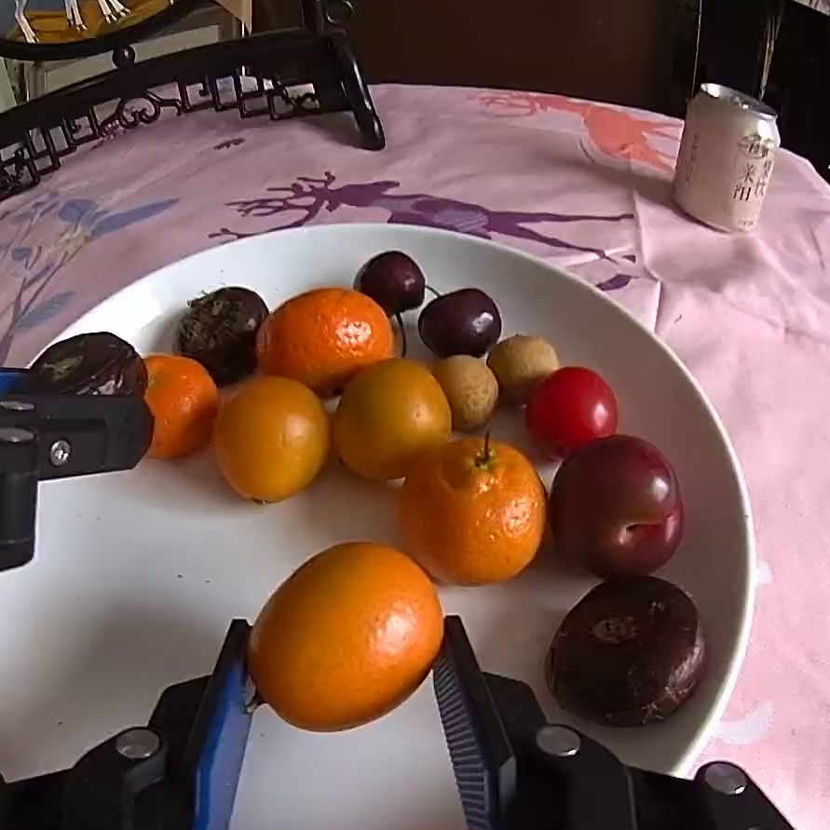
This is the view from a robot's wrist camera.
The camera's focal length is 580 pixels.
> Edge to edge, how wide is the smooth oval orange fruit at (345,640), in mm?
39 millimetres
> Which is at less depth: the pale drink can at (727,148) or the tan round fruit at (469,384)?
the tan round fruit
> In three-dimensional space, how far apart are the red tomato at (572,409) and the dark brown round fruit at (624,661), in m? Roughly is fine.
0.08 metres
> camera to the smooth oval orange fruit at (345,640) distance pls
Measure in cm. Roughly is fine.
10 centimetres
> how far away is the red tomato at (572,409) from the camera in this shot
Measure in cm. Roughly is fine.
17 centimetres
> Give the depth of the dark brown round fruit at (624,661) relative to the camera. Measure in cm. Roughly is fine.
12 centimetres
